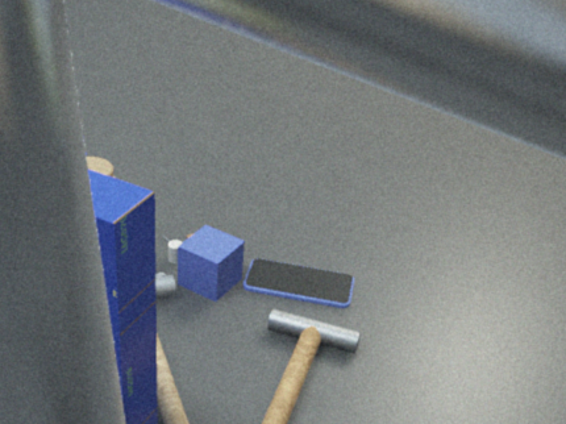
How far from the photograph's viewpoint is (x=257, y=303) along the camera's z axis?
1.022 meters

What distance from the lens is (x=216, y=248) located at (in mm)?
1011

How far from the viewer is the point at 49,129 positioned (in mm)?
277

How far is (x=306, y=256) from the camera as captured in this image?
1.121 m

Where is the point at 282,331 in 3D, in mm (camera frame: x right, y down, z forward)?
(-1, 147, 964)

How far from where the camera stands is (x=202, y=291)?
3.353 ft

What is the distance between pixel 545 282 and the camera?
43.96 inches

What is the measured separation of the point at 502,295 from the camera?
1.083 m

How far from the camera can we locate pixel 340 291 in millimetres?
1045

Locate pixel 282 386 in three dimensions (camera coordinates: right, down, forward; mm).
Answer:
(-1, 194, 867)
